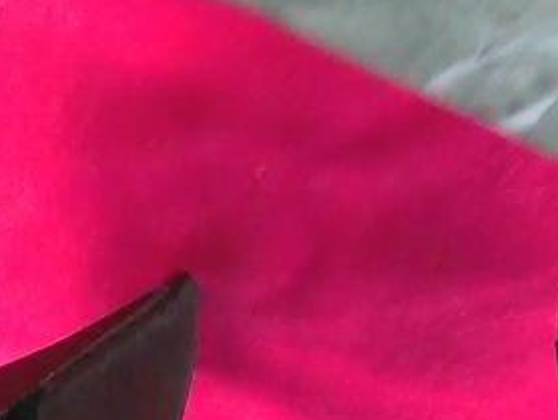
1. Would you say the spot at pixel x=199, y=19 sits under 10 in away from the camera?
Yes
2. how far apart the spot at pixel x=265, y=372 and the spot at pixel x=524, y=123
Give it in inches.
Around 2.9 in
3. Determine whether the spot at pixel x=65, y=187 is positioned at a distance of less than 10 in from the camera.
Yes
